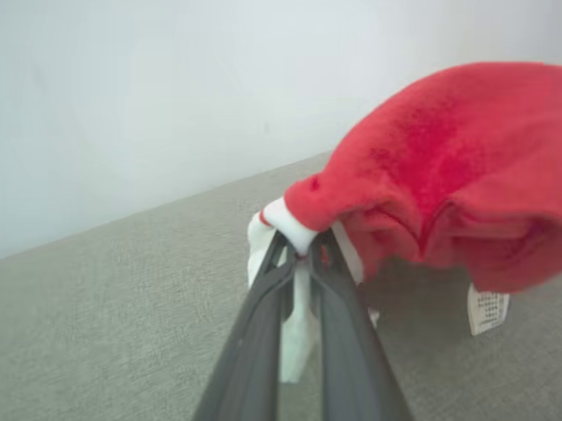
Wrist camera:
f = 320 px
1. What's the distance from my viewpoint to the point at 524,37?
66.2 centimeters
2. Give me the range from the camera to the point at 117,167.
47.7 centimeters
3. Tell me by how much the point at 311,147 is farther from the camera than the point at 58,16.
21.6 centimeters
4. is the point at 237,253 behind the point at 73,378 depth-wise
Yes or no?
Yes
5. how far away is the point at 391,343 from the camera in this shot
17.4 centimeters
